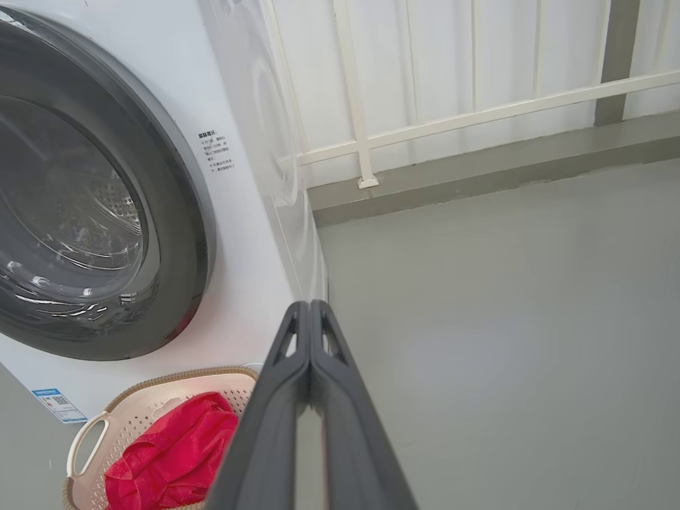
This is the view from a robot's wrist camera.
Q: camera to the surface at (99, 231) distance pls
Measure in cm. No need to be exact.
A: Approximately 49 cm.
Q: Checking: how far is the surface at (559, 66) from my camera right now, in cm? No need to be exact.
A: Roughly 131 cm from the viewpoint.
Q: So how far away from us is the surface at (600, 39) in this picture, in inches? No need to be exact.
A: I'd say 50 in.
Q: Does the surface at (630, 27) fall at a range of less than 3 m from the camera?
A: yes
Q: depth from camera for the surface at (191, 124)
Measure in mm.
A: The surface at (191, 124) sits about 393 mm away.
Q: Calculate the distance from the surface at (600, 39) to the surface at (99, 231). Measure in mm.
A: About 1596 mm apart.
